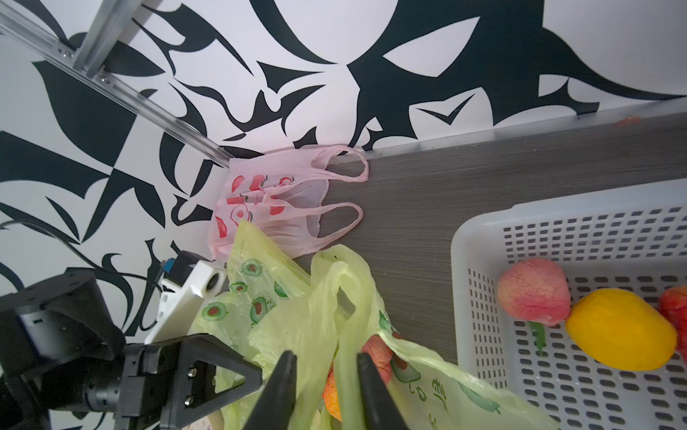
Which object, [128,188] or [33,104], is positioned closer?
[33,104]

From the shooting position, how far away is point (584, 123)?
1.164 feet

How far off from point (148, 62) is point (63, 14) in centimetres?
12.0

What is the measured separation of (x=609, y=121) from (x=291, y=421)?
476 millimetres

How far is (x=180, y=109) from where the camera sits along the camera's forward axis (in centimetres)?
58.0

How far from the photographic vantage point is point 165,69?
471 millimetres

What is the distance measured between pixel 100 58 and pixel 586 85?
748mm

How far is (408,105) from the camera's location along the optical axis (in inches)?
16.56

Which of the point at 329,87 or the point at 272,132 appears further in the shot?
the point at 272,132

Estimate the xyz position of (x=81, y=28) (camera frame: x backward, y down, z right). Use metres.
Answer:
(-0.419, -0.298, -0.450)

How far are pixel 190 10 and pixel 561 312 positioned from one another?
569 mm

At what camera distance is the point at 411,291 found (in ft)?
1.28

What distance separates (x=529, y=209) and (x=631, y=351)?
12.8 centimetres

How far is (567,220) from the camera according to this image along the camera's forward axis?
244 millimetres

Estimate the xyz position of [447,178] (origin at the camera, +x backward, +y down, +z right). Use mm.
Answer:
(-426, -56, 170)

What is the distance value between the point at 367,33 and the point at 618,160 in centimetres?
34.1

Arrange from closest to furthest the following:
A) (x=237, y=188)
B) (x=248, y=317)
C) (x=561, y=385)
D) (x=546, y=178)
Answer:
(x=561, y=385)
(x=546, y=178)
(x=248, y=317)
(x=237, y=188)

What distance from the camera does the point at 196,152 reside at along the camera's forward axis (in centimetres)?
68.2

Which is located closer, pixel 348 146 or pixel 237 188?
pixel 348 146

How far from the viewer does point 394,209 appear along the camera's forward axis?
17.97 inches

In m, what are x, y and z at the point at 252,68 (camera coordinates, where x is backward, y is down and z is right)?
(-0.432, -0.233, -0.157)

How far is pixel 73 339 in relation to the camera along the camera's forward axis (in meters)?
0.20

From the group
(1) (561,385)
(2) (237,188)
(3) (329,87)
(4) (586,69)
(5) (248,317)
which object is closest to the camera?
(1) (561,385)
